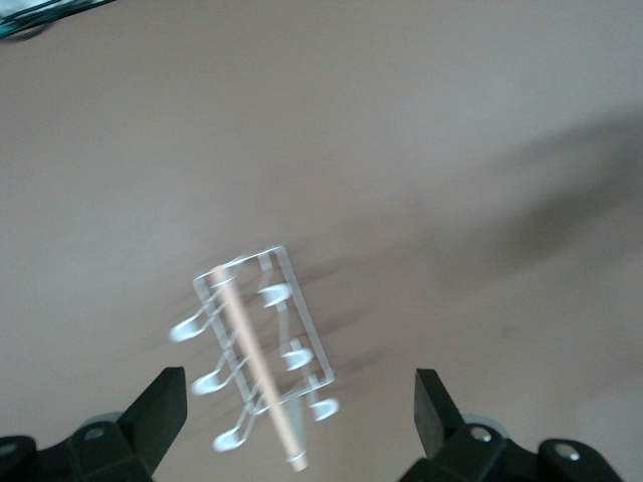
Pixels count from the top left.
- Please tell me the depth of the spot at pixel (115,435) as seen from the camera.
- 0.104 meters
- Depth estimate for the spot at pixel (23,282), please.
- 0.558 meters
- Please estimate how far the spot at pixel (80,368) lies from the spot at pixel (115,435).
- 0.577 meters
- From the camera's point of view, which is nearer: the spot at pixel (48,459) or the spot at pixel (498,246)?
- The spot at pixel (48,459)
- Depth check: is the spot at pixel (245,342) in front of the spot at pixel (80,368) from the camera's point of view?
- Yes
